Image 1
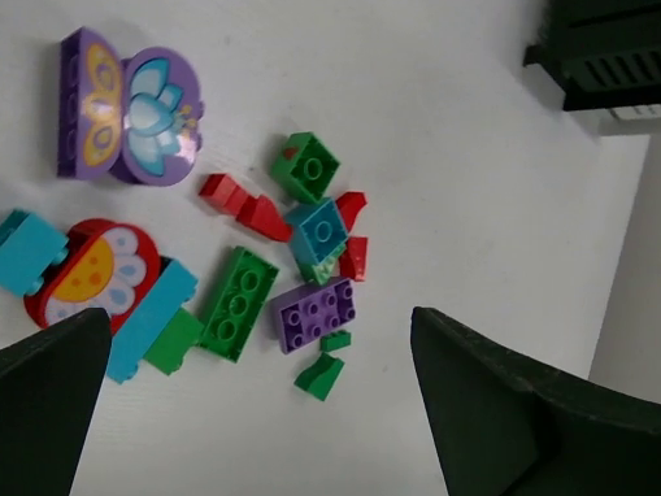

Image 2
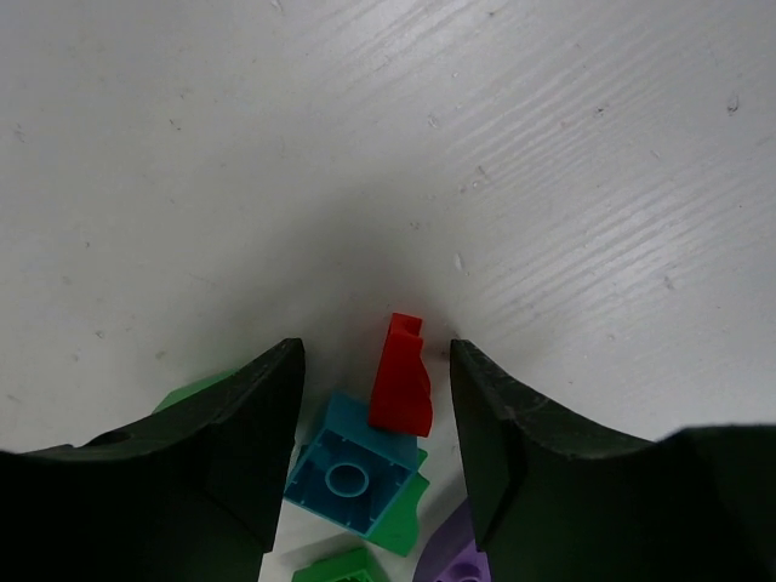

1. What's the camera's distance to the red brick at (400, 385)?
13.8 cm or so.
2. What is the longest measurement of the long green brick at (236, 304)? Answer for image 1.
That's around 6.3 cm.
